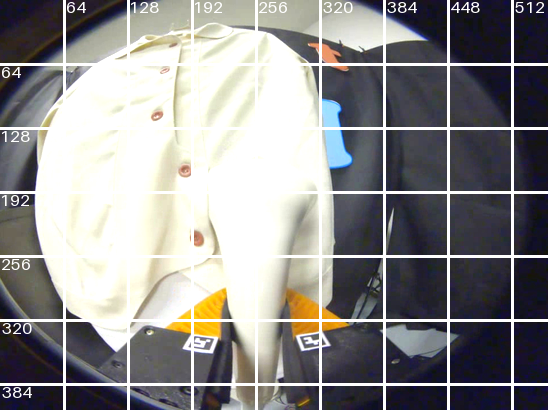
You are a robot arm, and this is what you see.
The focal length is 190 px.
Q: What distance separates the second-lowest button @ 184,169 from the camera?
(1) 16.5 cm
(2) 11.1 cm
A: 1
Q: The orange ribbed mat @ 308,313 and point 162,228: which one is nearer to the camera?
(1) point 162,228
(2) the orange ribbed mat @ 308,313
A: 2
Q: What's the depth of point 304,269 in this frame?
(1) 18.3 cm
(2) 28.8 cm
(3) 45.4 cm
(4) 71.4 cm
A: 1
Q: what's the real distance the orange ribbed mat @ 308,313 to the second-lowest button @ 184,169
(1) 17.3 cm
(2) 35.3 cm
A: 1
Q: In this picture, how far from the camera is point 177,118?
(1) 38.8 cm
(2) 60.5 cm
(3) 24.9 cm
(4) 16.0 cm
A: 4
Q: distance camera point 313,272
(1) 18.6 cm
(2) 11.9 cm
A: 1
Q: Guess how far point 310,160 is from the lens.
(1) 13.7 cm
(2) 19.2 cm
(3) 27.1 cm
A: 2
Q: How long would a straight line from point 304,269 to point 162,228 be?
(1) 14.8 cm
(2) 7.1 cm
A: 1
